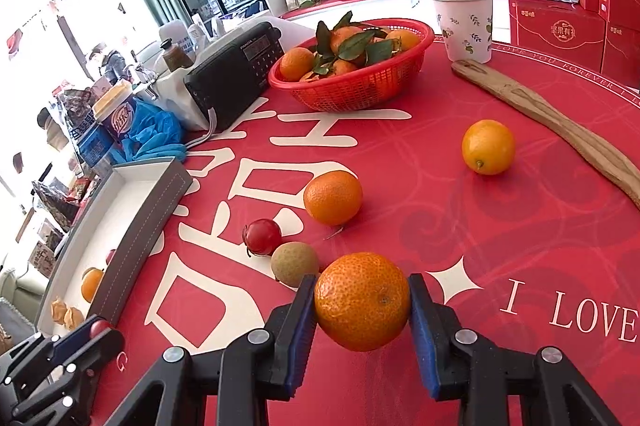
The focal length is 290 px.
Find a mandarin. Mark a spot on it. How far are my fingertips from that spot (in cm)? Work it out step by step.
Where the fingertips would meet: at (365, 287), depth ≈ 12.9 cm
Mandarin: at (362, 301), depth ≈ 9.3 cm
Forward = object depth − fingertip depth = 9.3 − 12.9 = -3.6 cm
Right of the fingertips ≈ -0.1 cm
Down from the fingertips ≈ -0.5 cm
Straight-line distance = √(forward² + right² + down²) = √((-3.6)² + (-0.1)² + (-0.5)²) = 3.6 cm
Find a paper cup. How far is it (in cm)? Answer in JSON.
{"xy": [463, 21], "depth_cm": 22.8}
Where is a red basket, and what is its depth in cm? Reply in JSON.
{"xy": [355, 91], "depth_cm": 22.3}
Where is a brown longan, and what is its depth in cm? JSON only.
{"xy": [294, 263], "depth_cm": 14.9}
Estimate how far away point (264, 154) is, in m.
0.258
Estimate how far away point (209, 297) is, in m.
0.171
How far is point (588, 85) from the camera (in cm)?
20.6
